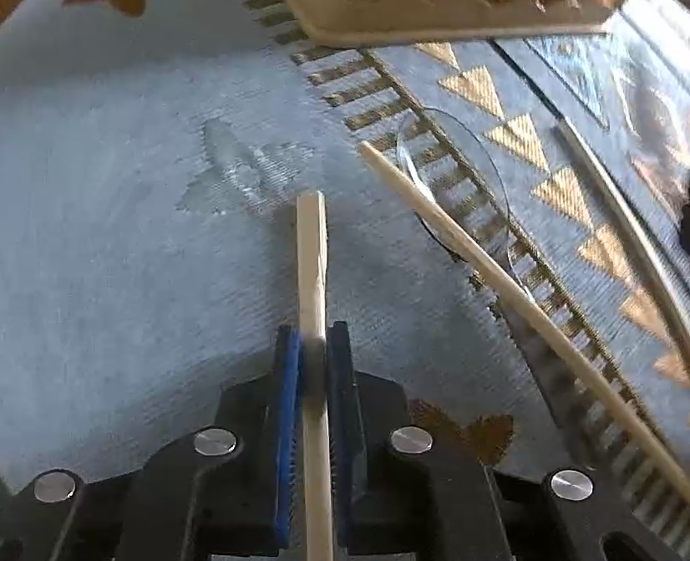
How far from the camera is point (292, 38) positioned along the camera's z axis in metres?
0.170

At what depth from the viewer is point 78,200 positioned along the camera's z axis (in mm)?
130

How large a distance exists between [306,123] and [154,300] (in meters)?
0.074

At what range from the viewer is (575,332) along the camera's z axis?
0.159 meters

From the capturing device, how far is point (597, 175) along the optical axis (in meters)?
0.186

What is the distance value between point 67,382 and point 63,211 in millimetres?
48

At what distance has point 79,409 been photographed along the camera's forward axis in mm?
112

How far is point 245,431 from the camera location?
3.44 inches

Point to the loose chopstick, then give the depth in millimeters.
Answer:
(543, 317), 153 millimeters

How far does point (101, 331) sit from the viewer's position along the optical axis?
0.120 meters

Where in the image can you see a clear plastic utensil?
(449, 171)

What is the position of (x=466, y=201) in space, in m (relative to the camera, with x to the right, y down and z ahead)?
(0.040, -0.025, 0.164)

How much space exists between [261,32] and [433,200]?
0.086m

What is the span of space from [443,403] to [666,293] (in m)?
0.110

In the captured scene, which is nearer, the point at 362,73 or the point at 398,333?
the point at 398,333

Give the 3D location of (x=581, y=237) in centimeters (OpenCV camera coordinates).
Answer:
(8.7, -1.4, 17.4)

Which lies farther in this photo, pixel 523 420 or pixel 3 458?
pixel 523 420

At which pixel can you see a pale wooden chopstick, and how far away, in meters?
(311, 247), 0.139 meters

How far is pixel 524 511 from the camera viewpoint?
0.074 meters

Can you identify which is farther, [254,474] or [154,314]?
[154,314]
